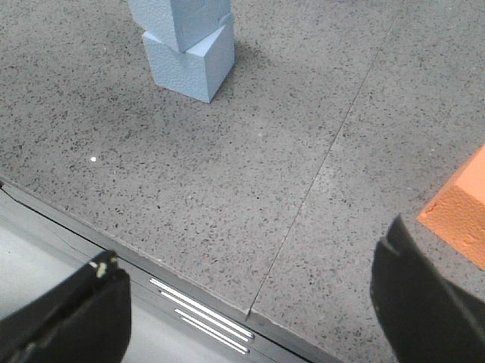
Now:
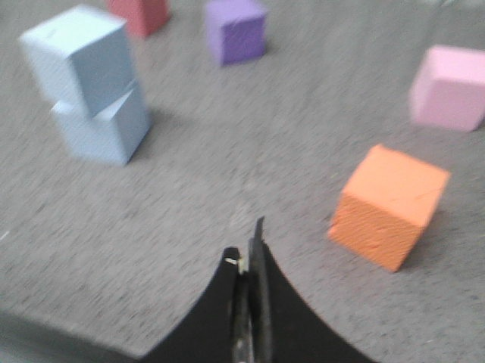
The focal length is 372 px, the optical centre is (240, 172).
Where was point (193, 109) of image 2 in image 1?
[283, 46]
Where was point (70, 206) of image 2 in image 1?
[154, 139]
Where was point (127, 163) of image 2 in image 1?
[211, 101]
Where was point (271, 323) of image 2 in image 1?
on the gripper
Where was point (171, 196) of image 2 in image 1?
[255, 144]
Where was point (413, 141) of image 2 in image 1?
out of view
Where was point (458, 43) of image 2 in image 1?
out of view
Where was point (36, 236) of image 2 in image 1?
[123, 165]
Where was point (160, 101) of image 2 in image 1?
[248, 32]
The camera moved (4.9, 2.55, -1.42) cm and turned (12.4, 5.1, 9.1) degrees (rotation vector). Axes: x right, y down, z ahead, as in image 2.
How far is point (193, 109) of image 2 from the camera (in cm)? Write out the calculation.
Same point in image 1: (283, 46)
Lens distortion: small
With the camera's turn undone = (283, 46) rotated by (-12.4, -5.1, -9.1) degrees = (235, 129)
Parallax in x = 235 - 193 = 42 px
Pixels from centre = 235 - 240 = -5 px
Depth = (focal length × move right - pixels from centre × move ahead) / parallax = (372 × 4.9 - (-5) × (-1.42)) / 42 = (1822.8 - 7.1) / 42 = 1815.7 / 42 = 43.2 cm
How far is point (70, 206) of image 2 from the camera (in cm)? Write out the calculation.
Same point in image 1: (154, 139)
Lens distortion: small
With the camera's turn undone = (154, 139) rotated by (-12.4, -5.1, -9.1) degrees = (120, 237)
Parallax in x = 120 - 70 = 50 px
Pixels from centre = 120 - 240 = -120 px
Depth = (focal length × move right - pixels from centre × move ahead) / parallax = (372 × 4.9 - (-120) × (-1.42)) / 50 = (1822.8 - 170.4) / 50 = 1652.4 / 50 = 33.0 cm
